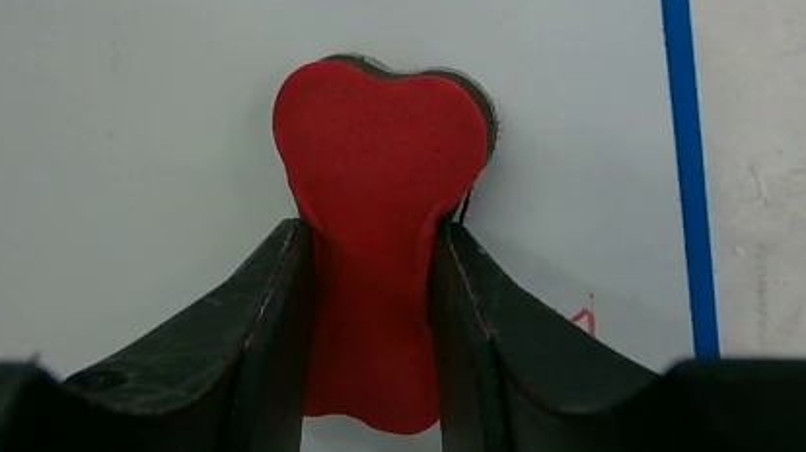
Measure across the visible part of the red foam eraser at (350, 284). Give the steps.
True size ≈ 6.5 cm
Edge pixels: (324, 414), (394, 75)
Apparent size = sqrt((394 - 324)^2 + (414 - 75)^2) = 346 px
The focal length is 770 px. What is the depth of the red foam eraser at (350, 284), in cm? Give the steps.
Distance from the camera = focal length * true size / apparent size = 770 * 6.5 / 346 = 14.5 cm
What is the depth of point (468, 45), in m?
0.155
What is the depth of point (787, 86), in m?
0.243
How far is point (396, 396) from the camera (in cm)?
14.1
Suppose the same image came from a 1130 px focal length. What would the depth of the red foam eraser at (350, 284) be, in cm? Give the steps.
Distance from the camera = focal length * true size / apparent size = 1130 * 6.5 / 346 = 21.2 cm
